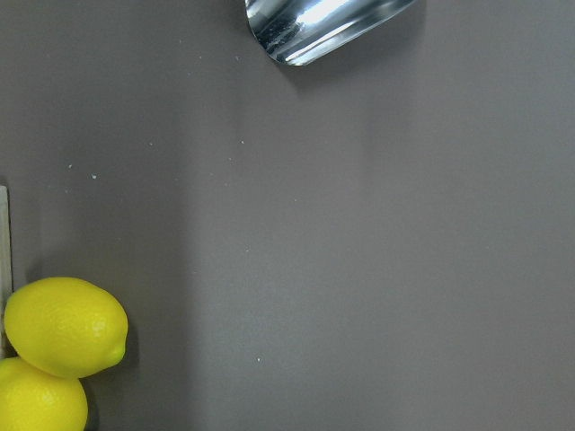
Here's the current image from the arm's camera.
**Question:** What's the distance from my viewpoint to the spot at pixel <519, 294>? Tell me briefly.
**Answer:** The depth is 352 mm.

**Question:** checking depth order, the metal scoop @ <314, 27> or the spot at pixel <489, 295> nearer the camera? Tell me briefly.
**Answer:** Pretty sure it's the metal scoop @ <314, 27>.

**Question:** Say how far the spot at pixel <233, 13> is from the metal scoop @ <314, 27>. Tell me briefly.
**Answer:** 66 mm or so.

**Question:** Now find how far the spot at pixel <436, 360> is from the spot at pixel <366, 115>. Tell me briefly.
**Answer:** The distance is about 217 mm.

**Question:** please estimate depth for the spot at pixel <436, 360>
Tell me briefly.
**Answer:** Roughly 358 mm.

